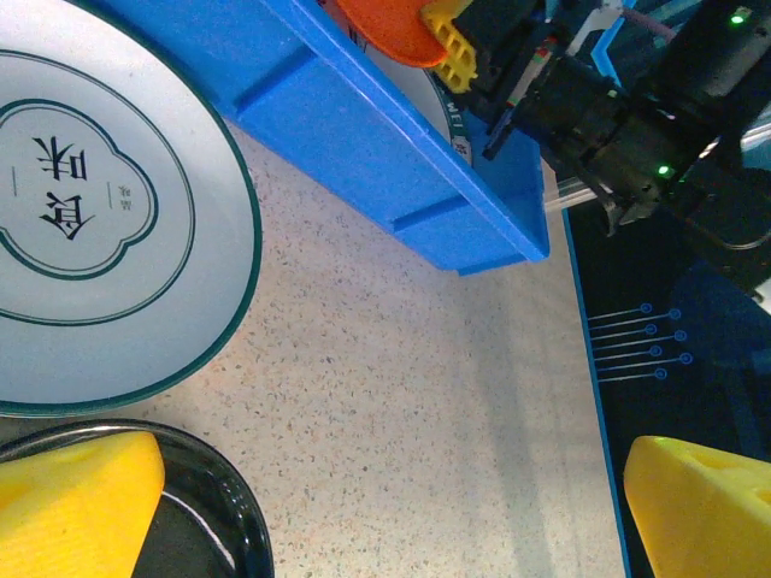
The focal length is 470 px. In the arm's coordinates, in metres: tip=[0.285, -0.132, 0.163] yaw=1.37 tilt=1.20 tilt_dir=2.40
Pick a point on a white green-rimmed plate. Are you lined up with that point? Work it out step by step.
White green-rimmed plate: pixel (98, 217)
Where the gripper would land if lowered vertically: (78, 480)
Gap right in the picture ~ -0.023 m, after correcting for the viewing angle (in raw pixels, the point is right of the landing spot)
Gap up in the picture ~ 0.108 m
Picture right, in the arm's axes = (cos(yaw), sin(yaw)) = (cos(1.37), sin(1.37)) = (0.199, 0.980)
Picture up, in the arm's axes = (-sin(yaw), cos(yaw)) = (-0.980, 0.199)
Move = gap right * picture right + gap up * picture up = -0.023 * (0.199, 0.980) + 0.108 * (-0.980, 0.199) = (-0.110, -0.001) m
Target = tip + move = (0.285, -0.132) + (-0.110, -0.001) = (0.175, -0.133) m
Length of the move = sqrt((-0.110)**2 + (-0.001)**2) = 0.110 m
Lined up (within 0.02 m)? 0.110 >= 0.02, so no
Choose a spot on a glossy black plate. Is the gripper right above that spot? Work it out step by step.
Glossy black plate: pixel (211, 519)
Where the gripper would land if lowered vertically: (78, 480)
Gap right in the picture ~ 0.053 m
Gap up in the picture ~ -0.013 m
Picture right, in the arm's axes = (cos(yaw), sin(yaw)) = (cos(1.37), sin(1.37)) = (0.199, 0.980)
Picture up, in the arm's axes = (-sin(yaw), cos(yaw)) = (-0.980, 0.199)
Move = gap right * picture right + gap up * picture up = 0.053 * (0.199, 0.980) + (-0.013) * (-0.980, 0.199) = (0.023, 0.049) m
Target = tip + move = (0.285, -0.132) + (0.023, 0.049) = (0.308, -0.083) m
Length of the move = sqrt(0.023**2 + 0.049**2) = 0.054 m
Lined up (within 0.02 m)? 0.054 >= 0.02, so no
